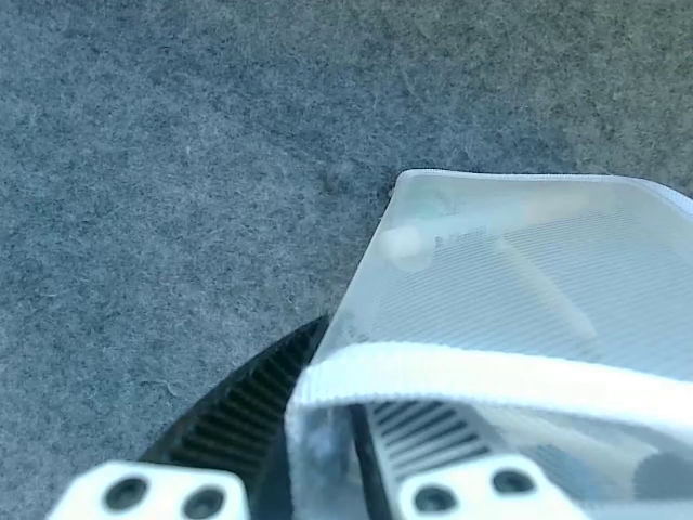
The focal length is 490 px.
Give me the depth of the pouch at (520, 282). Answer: around 9.4 in
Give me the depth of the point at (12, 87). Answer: around 10.9 in
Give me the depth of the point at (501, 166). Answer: around 11.1 in
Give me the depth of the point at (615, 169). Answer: around 11.2 in
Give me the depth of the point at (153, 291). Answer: around 11.1 in
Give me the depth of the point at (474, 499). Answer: around 2.9 in
